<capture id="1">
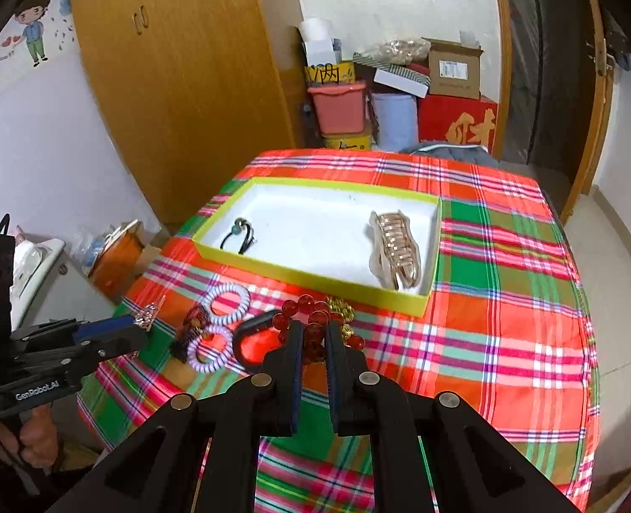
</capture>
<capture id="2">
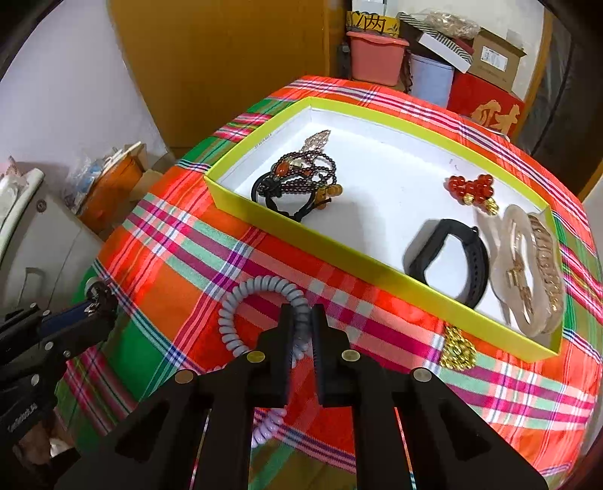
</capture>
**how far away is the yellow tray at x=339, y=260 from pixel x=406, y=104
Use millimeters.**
274

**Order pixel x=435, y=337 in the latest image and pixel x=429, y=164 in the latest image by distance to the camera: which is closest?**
pixel x=435, y=337 in the latest image

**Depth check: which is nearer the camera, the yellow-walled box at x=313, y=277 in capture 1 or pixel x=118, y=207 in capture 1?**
yellow-walled box at x=313, y=277 in capture 1

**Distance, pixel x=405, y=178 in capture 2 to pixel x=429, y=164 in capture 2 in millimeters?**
40

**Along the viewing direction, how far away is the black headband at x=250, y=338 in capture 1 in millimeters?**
234

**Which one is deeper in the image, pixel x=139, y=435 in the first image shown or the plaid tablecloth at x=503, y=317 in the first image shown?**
plaid tablecloth at x=503, y=317 in the first image shown

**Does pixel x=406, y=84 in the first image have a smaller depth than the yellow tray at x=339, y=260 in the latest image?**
no

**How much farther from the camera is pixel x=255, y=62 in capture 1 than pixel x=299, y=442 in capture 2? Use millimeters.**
489

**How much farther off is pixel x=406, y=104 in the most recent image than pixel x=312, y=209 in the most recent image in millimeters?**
88

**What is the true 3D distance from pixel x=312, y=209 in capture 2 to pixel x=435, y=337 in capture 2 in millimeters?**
118

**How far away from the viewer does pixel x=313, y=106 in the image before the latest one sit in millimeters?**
899

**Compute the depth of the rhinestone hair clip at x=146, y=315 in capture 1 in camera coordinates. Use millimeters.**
173

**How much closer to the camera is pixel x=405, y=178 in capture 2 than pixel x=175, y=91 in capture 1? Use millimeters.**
474

